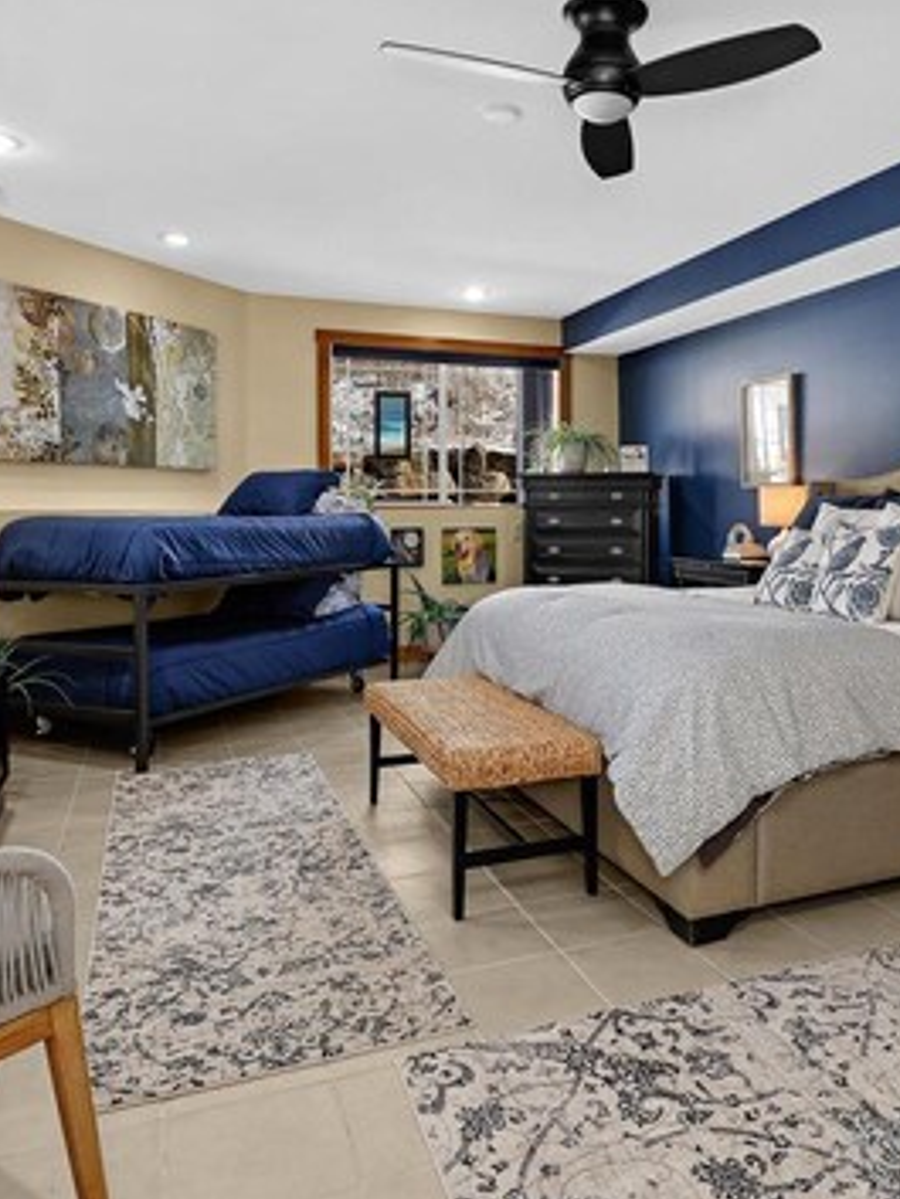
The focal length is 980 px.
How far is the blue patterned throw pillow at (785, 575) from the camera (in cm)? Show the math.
Endpoints: (798, 528), (777, 608)
Actual span ≈ 33.5 cm
Apparent span = √((798 - 777)² + (608 - 528)²) = 83 px
Depth = focal length · actual span / apparent span = 980 · 33.5 / 83 = 395.5 cm
